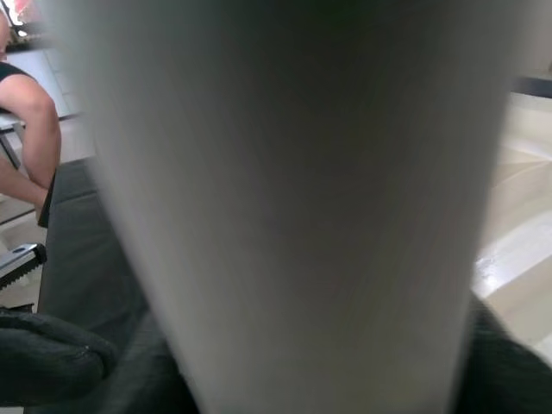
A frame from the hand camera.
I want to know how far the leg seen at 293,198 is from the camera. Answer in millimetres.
45 millimetres
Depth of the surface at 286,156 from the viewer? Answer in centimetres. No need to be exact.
4 centimetres
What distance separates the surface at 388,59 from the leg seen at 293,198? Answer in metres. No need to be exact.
0.02 metres
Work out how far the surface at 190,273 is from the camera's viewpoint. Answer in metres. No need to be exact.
0.05 metres
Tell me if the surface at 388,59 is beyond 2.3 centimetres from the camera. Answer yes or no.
yes
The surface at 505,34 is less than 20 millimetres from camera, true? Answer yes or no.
no
